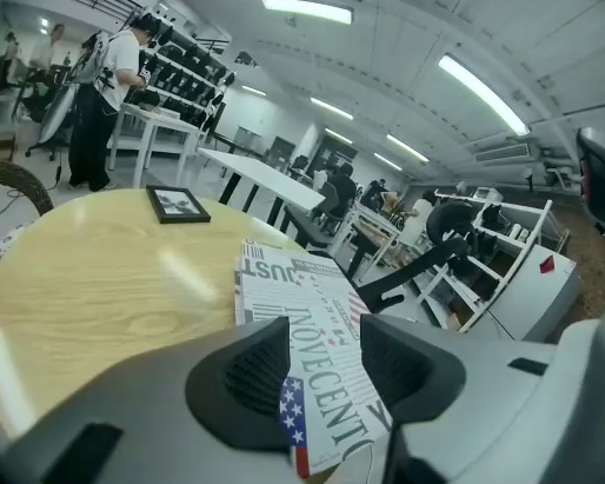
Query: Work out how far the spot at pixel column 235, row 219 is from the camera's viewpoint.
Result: 1.6 feet
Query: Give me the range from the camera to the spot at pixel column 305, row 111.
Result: 14.4 feet
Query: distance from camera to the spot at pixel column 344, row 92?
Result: 11.0 feet
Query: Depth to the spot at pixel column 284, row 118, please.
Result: 15.0 feet
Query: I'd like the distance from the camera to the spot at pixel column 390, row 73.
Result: 6.5 feet
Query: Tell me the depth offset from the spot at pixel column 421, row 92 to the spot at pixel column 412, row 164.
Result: 7.5 feet
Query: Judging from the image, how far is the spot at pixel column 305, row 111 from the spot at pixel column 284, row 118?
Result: 2.2 feet
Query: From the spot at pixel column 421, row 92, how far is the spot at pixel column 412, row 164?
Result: 8.5 feet
